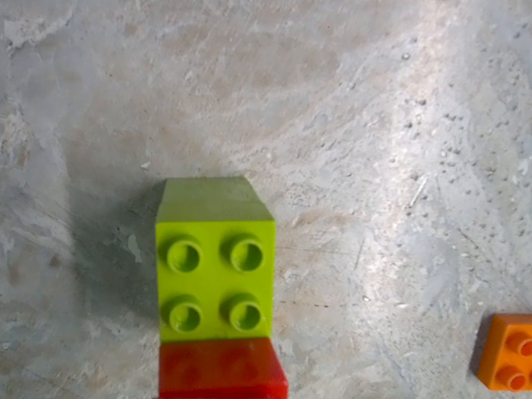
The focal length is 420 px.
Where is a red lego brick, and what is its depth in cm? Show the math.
Location: (228, 369)
Endpoints: (160, 367), (282, 368)
Size in the image = sqrt((282 - 160)^2 + (368 - 367)^2) = 122 px
Actual size: about 3.1 cm
Distance from the camera = focal length * actual size / size in the image = 420 * 3.1 / 122 = 10.7 cm
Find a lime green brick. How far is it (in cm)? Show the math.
Location: (216, 226)
Endpoints: (157, 260), (274, 257)
Size in the image = sqrt((274 - 157)^2 + (260 - 257)^2) = 117 px
Actual size: about 3.2 cm
Distance from the camera = focal length * actual size / size in the image = 420 * 3.2 / 117 = 11.5 cm
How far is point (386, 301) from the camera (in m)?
0.182
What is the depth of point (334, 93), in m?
0.153
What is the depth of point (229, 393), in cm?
9.9
